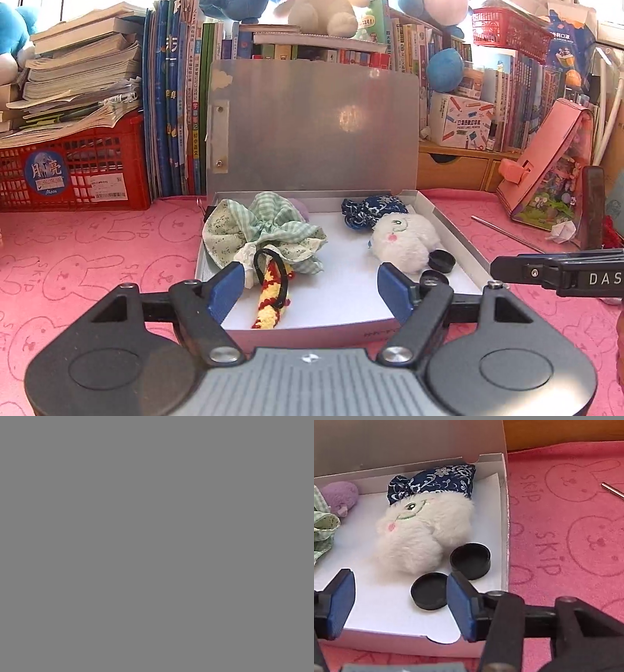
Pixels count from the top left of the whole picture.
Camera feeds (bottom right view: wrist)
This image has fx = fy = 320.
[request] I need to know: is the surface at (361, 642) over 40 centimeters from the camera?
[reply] No.
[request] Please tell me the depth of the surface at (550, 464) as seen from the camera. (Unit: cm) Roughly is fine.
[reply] 39 centimeters.
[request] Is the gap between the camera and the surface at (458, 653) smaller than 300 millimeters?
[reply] Yes.
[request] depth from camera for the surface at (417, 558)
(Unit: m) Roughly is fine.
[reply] 0.27 meters.
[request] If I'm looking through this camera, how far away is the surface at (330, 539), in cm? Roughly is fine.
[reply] 32 centimeters.
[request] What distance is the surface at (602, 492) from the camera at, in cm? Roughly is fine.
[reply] 33 centimeters.
